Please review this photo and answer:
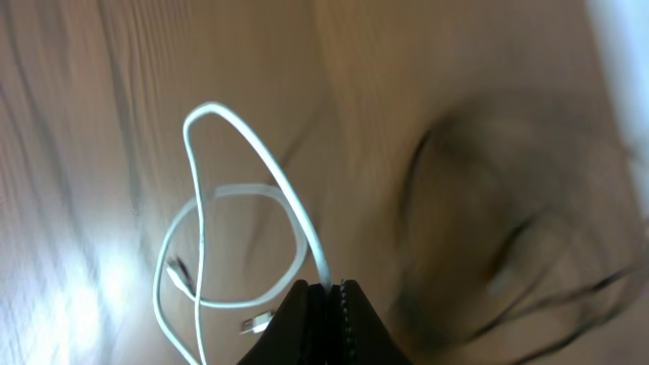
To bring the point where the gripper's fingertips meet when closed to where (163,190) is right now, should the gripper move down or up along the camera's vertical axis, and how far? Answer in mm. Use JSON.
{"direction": "up", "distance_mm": 28}

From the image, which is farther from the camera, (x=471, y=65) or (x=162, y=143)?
(x=471, y=65)

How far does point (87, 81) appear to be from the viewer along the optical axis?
27.2cm

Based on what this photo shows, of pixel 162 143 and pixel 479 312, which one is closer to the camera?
pixel 162 143

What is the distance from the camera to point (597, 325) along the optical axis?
1.167 feet

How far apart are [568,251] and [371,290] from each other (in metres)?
0.228

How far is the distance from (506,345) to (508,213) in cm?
13.4

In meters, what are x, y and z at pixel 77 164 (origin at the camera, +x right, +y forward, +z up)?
(-0.203, 0.266, 0.015)

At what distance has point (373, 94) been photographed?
0.323 meters

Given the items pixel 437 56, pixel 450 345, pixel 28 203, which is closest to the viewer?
pixel 28 203

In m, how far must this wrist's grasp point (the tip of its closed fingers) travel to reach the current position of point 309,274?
0.207

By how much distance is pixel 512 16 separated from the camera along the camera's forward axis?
1.196 feet

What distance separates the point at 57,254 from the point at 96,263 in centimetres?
2.9

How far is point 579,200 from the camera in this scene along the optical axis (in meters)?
0.364

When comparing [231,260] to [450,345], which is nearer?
[231,260]

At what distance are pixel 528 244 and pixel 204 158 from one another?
337mm

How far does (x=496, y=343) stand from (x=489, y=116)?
0.233 metres

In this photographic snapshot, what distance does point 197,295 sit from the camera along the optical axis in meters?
0.276

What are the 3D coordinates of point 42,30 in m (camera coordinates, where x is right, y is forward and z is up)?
(-0.234, 0.268, 0.125)

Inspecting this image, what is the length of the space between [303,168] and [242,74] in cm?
10.2

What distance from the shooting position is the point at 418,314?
31.4 cm

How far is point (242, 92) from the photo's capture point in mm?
297

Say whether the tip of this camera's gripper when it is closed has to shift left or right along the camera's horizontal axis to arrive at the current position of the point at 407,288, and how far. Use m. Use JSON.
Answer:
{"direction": "right", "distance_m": 0.078}

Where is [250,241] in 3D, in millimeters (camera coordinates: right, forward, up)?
(-67, 289, -51)

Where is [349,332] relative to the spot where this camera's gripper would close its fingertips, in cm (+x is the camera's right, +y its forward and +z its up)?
(0.6, -2.8, 0.3)

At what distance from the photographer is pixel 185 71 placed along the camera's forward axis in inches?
11.35

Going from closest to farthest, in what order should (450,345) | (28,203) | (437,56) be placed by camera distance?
(28,203)
(450,345)
(437,56)
